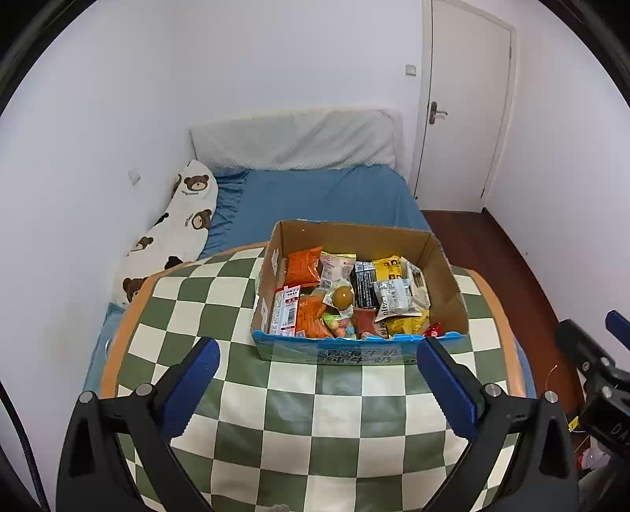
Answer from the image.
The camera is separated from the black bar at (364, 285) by 47.8 centimeters.
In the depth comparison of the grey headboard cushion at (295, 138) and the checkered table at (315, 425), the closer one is the checkered table.
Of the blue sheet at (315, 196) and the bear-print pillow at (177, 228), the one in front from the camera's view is the bear-print pillow.
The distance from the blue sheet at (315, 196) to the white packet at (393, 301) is 109.9 centimeters.
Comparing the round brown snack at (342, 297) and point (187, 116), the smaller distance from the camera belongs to the round brown snack at (342, 297).
